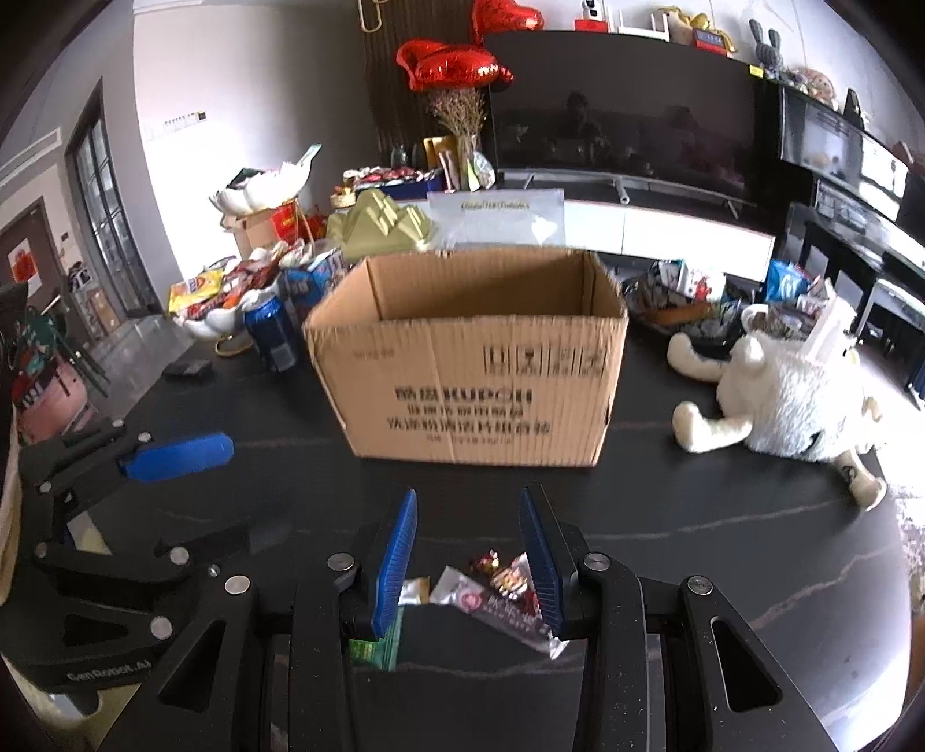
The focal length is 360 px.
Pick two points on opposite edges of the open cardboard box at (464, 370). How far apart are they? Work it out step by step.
Physical size ≈ 21.0 cm
Edges: (462, 464), (467, 246)
Size in the image = √((467 - 462)² + (464 - 246)²) = 218 px
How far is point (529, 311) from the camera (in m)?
0.366
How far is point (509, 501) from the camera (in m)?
0.298
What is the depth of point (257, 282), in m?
0.447
